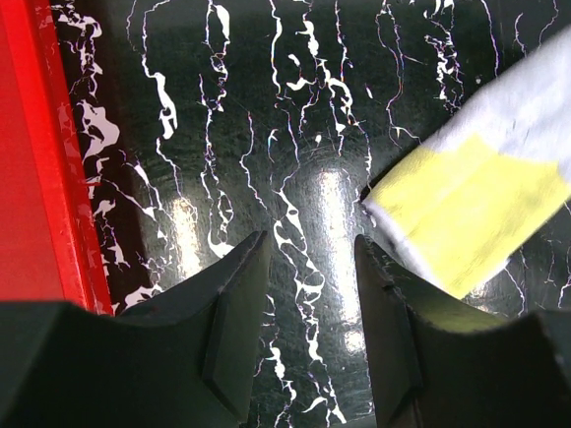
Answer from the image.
1. What advance is still needed to bring the fingertips level with the yellow towel seen at <545, 128>?
1) 17 centimetres 2) 12 centimetres
1
2. How far do I need to slide sideways to line up with the yellow towel seen at <545, 128>?
1) left by 19 centimetres 2) right by 19 centimetres
2
